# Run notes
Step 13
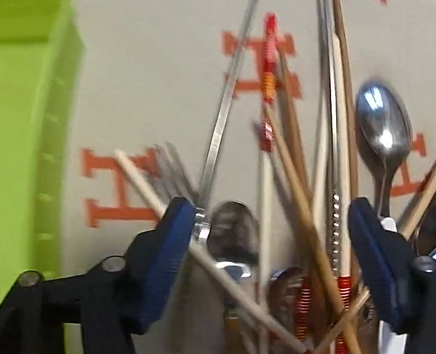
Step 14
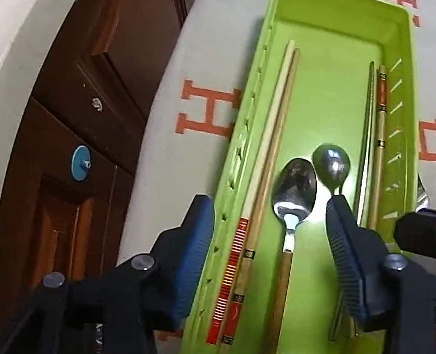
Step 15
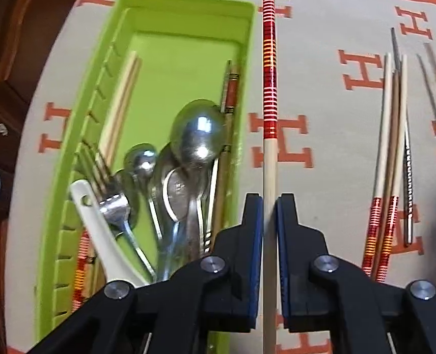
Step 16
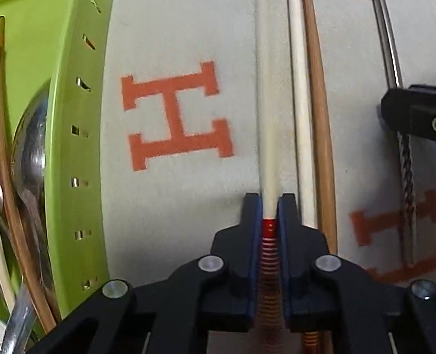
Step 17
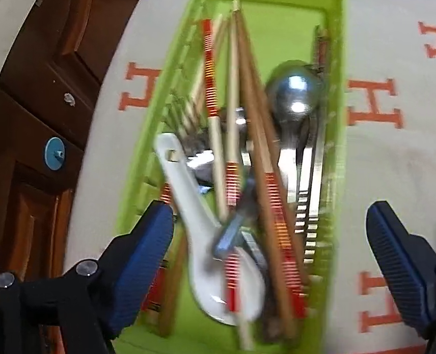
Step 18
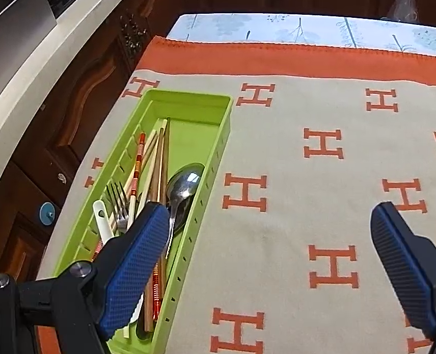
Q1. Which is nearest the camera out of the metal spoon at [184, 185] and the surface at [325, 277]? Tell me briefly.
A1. The surface at [325, 277], I think.

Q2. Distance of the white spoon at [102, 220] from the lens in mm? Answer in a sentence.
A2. The camera is 300 millimetres from the white spoon at [102, 220].

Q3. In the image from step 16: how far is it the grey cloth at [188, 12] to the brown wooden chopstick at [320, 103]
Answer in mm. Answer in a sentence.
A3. I get 79 millimetres.

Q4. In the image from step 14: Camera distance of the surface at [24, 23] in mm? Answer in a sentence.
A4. It's about 157 millimetres away.

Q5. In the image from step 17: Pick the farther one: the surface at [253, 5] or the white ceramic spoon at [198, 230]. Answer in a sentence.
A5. The surface at [253, 5] is further away.

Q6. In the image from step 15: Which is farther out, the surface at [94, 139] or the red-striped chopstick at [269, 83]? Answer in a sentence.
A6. The surface at [94, 139] is farther.

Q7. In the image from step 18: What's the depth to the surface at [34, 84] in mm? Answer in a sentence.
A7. It's roughly 368 millimetres from the lens.

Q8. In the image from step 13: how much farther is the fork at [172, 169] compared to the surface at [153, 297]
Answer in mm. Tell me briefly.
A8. 80 millimetres farther.

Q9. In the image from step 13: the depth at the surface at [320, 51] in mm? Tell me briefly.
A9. Estimated at 172 millimetres.

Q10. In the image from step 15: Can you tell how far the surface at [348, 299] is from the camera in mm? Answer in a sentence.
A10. The surface at [348, 299] sits about 68 millimetres away.

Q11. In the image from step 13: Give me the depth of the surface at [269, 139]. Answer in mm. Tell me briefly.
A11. Somewhere near 165 millimetres.

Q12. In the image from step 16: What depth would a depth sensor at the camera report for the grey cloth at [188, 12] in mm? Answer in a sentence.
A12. I'd say 139 millimetres.

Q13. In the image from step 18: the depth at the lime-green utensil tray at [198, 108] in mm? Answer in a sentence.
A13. The depth is 382 millimetres.

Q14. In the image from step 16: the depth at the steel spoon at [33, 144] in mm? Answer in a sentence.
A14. I'd estimate 129 millimetres.

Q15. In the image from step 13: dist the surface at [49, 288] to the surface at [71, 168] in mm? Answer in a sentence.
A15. I'd say 95 millimetres.

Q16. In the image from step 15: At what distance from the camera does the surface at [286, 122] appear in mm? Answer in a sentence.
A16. That's 241 millimetres.

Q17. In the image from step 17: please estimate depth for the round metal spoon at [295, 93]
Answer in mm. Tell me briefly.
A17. Maybe 207 millimetres.

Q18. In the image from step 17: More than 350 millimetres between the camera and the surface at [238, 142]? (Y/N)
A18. N

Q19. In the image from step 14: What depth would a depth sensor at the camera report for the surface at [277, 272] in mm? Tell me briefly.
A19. 199 millimetres or so.

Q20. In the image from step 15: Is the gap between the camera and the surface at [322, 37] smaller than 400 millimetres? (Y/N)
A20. Y

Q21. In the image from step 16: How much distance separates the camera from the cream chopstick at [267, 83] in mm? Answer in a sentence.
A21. It's roughly 134 millimetres from the lens.

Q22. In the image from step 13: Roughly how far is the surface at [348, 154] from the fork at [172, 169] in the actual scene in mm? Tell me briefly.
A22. About 95 millimetres apart.

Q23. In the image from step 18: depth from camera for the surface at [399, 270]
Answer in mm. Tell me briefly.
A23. Maybe 83 millimetres.

